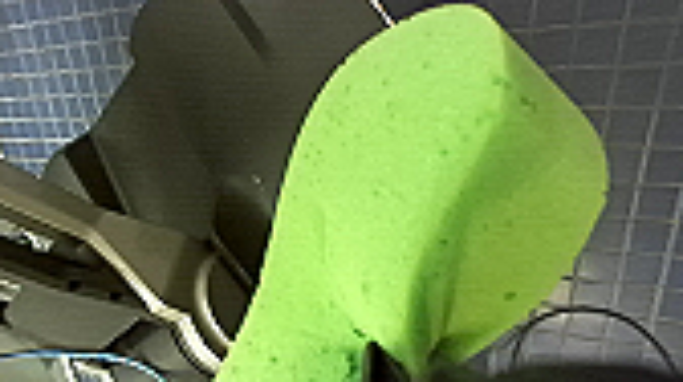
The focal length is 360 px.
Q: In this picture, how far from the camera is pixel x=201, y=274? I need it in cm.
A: It's roughly 30.8 centimeters from the lens.
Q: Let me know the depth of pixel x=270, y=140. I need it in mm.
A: Close to 332 millimeters.
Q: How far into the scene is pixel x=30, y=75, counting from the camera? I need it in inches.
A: Looks like 32.4 inches.
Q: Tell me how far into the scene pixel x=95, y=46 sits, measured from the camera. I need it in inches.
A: 28.9 inches or so.
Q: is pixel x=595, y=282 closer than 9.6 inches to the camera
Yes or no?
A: no
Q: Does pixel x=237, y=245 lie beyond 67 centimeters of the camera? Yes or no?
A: no
